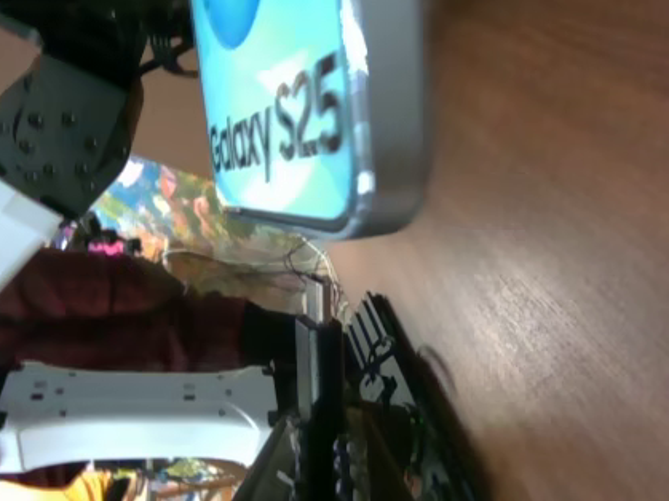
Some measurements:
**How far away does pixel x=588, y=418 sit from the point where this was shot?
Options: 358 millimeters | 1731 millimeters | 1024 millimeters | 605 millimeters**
358 millimeters

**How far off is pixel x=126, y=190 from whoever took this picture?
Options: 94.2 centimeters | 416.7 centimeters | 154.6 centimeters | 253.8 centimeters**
253.8 centimeters

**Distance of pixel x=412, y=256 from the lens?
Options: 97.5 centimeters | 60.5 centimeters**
60.5 centimeters

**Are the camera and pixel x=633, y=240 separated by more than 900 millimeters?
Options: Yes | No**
No

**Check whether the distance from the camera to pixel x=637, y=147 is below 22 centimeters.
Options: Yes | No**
No

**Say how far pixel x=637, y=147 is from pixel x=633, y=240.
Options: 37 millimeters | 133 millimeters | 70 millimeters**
70 millimeters

